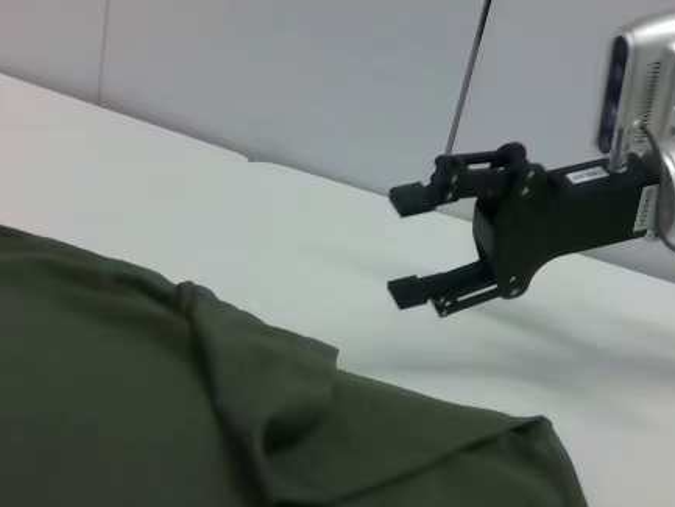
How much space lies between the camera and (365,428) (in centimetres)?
46.7

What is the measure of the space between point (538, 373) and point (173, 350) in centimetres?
22.5

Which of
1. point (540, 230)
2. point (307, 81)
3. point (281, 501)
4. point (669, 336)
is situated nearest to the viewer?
point (281, 501)

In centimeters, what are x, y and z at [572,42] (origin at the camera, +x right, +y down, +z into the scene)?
(18.9, -16.9, 79.0)

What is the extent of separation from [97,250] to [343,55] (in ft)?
1.091

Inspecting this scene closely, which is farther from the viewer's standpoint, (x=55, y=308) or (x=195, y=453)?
(x=55, y=308)

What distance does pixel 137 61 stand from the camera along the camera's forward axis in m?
0.916

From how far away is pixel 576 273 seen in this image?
30.67 inches

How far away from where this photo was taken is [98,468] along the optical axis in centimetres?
39.7

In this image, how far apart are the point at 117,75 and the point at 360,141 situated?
253mm

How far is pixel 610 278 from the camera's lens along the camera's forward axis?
0.784m

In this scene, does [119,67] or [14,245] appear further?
[119,67]

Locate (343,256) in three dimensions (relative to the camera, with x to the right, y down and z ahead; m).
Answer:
(0.005, 0.002, 0.703)

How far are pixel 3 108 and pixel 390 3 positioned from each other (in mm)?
360

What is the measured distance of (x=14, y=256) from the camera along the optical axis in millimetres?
567

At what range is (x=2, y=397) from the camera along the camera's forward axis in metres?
0.433

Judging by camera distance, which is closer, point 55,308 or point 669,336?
point 55,308

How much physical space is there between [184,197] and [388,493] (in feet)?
1.279

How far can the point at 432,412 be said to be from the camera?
0.488m

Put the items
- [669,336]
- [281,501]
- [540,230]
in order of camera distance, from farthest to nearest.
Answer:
[669,336]
[540,230]
[281,501]

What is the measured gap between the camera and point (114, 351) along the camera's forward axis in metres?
0.493

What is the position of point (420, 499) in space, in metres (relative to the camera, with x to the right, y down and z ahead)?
(0.037, 0.110, 0.424)

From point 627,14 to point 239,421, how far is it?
49.9cm
